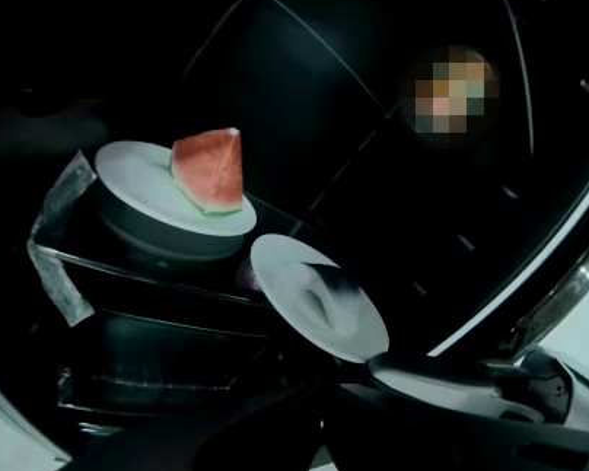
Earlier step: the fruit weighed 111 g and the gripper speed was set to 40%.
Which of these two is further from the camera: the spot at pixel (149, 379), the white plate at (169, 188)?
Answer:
spot at pixel (149, 379)
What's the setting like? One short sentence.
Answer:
The items are on a dark, glossy surface.
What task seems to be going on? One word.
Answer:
Serving
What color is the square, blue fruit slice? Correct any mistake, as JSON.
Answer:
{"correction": "The fruit slice is wedge-shaped and red, not square and blue."}
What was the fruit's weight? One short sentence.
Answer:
The fruit weighed 111 g.
